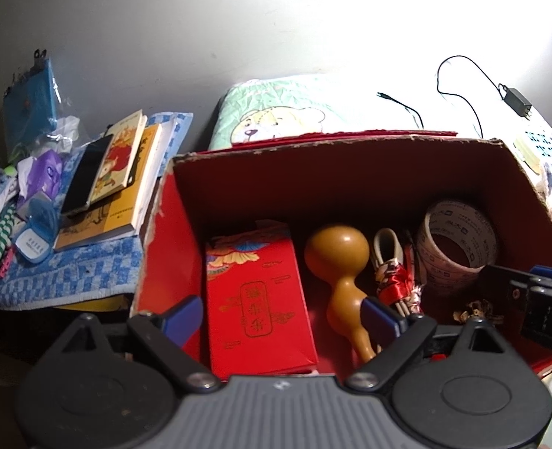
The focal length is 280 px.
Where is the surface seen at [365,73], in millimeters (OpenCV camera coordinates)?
(193, -335, 528)

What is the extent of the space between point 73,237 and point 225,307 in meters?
0.321

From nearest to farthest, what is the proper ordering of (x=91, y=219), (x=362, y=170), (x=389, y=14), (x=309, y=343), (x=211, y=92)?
(x=309, y=343)
(x=362, y=170)
(x=91, y=219)
(x=389, y=14)
(x=211, y=92)

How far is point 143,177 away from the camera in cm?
39.9

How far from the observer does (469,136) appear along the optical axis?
1.255ft

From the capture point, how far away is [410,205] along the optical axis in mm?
250

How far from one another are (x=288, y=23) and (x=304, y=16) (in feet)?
0.120

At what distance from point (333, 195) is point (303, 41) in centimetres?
42.9

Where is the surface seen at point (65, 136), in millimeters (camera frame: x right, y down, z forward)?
(-512, -217, 507)

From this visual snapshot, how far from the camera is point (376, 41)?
1.537ft

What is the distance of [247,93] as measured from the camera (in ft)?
1.706

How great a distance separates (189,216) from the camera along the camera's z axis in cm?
23.4

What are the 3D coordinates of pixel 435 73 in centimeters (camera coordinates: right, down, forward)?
(37.0, -36.1, 50.6)

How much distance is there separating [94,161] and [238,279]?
1.233ft

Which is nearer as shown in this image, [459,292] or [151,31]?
[459,292]

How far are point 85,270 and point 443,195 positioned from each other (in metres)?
0.462

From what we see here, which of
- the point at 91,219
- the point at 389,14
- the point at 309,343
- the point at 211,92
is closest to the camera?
the point at 309,343

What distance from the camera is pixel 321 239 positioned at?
0.235 metres

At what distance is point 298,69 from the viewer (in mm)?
535

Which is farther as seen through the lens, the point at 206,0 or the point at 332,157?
the point at 206,0

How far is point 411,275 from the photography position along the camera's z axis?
0.737 feet

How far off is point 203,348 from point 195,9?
1.901 feet

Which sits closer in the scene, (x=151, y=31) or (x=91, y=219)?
(x=91, y=219)
